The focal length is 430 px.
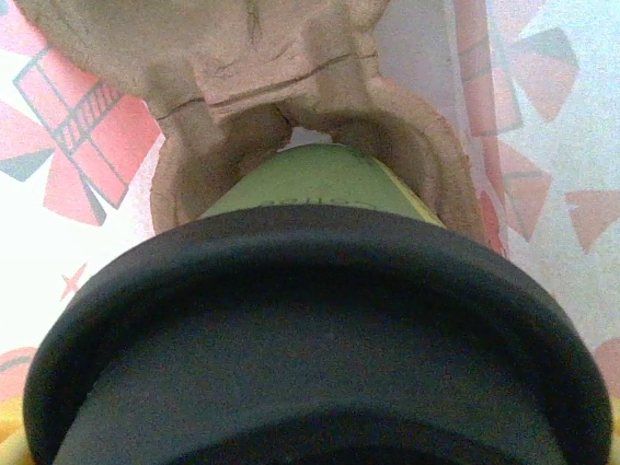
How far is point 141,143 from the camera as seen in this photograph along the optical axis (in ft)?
0.545

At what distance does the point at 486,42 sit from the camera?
0.149 meters

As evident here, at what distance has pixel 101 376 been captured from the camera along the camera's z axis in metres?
0.064

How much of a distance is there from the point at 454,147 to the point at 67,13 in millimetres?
131

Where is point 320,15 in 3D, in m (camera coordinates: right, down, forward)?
(0.003, -0.066, 0.131)

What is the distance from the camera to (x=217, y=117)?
142mm

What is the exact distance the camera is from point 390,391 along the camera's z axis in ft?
0.166

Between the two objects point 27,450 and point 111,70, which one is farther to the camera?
point 111,70

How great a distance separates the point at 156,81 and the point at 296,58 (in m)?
0.049

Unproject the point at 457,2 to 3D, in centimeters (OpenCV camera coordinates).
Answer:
(5.0, -7.8, 14.5)

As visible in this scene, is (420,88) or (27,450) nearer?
(27,450)

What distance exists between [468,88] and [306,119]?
0.062 m

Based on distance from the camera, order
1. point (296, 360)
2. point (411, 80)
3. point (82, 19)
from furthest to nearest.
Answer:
1. point (411, 80)
2. point (82, 19)
3. point (296, 360)

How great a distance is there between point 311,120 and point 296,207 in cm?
9.0

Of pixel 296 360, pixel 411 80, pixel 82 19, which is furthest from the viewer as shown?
pixel 411 80

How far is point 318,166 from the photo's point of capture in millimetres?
114

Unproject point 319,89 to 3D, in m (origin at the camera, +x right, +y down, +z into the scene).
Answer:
(0.003, -0.046, 0.139)

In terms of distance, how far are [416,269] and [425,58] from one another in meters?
0.121

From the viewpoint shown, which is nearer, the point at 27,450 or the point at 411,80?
the point at 27,450

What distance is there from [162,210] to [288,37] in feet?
0.236

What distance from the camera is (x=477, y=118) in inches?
6.27

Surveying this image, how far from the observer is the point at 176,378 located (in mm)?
54

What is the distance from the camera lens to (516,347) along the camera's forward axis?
0.222 feet
